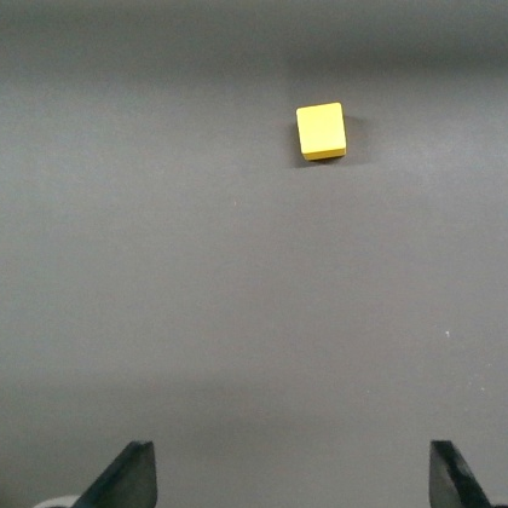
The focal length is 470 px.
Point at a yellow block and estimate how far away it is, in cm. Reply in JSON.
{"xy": [319, 121], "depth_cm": 51.9}
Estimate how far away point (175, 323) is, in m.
0.604
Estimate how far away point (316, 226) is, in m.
0.579
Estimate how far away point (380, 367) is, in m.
0.596
